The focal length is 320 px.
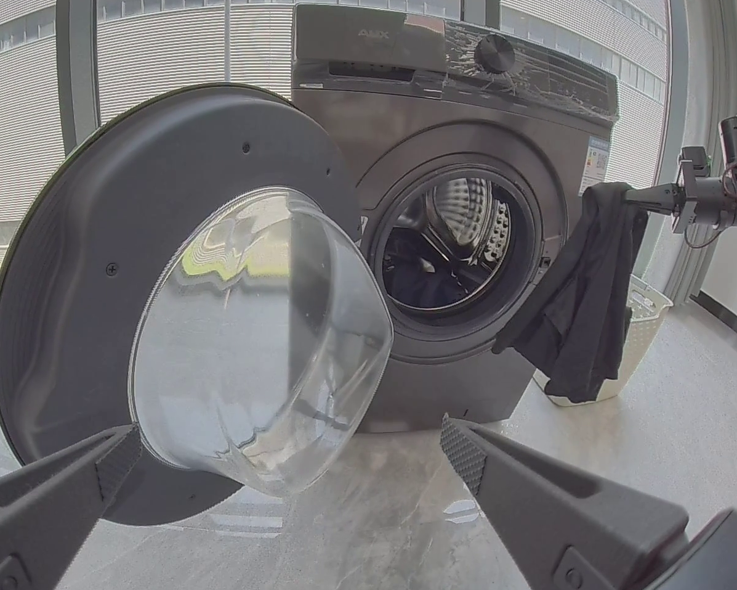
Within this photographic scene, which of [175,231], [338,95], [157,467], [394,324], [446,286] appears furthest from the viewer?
[446,286]

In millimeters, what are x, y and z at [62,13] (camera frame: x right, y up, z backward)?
(-949, 949, -492)

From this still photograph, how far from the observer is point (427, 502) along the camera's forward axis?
633mm

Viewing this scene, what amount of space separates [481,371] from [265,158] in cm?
65.2

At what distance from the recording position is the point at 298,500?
1.926ft

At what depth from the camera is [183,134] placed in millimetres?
153

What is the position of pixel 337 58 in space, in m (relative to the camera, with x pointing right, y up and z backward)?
(-0.025, 0.309, -0.359)

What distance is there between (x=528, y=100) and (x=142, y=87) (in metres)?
1.217

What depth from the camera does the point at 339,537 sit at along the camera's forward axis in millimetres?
537

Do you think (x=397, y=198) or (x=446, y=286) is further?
(x=446, y=286)

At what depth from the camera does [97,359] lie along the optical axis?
14.5cm

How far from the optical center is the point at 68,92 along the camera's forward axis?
2.082 ft

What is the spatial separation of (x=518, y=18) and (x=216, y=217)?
5.052ft

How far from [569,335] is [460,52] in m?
0.418

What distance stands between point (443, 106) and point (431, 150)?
0.220 ft

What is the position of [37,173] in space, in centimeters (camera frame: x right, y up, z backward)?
(-128.9, 47.8, -77.4)

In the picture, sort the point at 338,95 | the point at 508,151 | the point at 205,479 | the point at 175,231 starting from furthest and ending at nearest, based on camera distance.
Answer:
the point at 508,151, the point at 338,95, the point at 205,479, the point at 175,231

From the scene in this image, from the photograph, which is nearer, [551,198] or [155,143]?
[155,143]

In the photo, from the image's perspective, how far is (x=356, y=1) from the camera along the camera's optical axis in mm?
873

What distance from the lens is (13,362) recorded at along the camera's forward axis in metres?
0.105

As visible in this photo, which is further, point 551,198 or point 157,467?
point 551,198

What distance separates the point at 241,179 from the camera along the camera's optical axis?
0.698ft

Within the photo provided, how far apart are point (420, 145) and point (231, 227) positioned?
35.1cm
